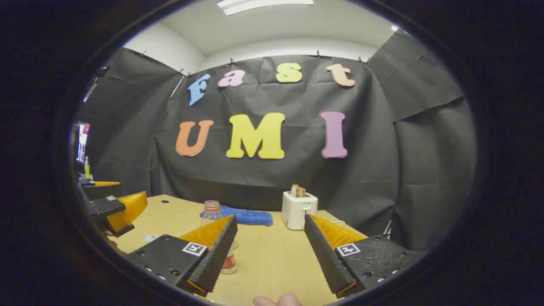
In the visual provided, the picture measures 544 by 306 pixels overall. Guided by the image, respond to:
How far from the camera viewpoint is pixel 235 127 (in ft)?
2.646

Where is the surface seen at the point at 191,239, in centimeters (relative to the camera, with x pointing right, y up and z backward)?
(-6.8, -7.8, -7.5)

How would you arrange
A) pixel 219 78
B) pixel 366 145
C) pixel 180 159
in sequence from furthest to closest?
pixel 219 78, pixel 180 159, pixel 366 145

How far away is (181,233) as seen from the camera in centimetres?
33.4

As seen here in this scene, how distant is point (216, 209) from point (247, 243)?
0.280 metres

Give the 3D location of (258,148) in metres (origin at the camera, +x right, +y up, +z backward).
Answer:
(-0.085, 0.053, -0.768)

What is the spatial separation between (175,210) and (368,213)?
110.3cm

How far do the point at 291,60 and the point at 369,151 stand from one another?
39.08 inches

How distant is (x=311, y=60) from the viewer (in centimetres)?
83.9

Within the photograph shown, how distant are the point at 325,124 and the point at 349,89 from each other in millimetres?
399

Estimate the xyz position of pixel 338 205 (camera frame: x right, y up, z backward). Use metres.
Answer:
(0.374, -0.316, -0.666)

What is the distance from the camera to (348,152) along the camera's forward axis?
67.7 cm

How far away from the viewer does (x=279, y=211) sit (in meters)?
0.725

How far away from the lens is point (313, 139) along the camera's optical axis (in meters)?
0.724

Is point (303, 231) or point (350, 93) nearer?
point (303, 231)

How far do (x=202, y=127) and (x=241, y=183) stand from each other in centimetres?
52.1

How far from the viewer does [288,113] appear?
0.782 metres

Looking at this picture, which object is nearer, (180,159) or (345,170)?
(345,170)

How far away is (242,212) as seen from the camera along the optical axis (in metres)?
0.635

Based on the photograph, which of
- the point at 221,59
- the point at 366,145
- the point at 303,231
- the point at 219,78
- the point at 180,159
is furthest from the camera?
the point at 221,59

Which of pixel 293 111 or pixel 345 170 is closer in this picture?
pixel 345 170

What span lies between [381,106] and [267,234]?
107.3 cm

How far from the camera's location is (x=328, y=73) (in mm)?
787
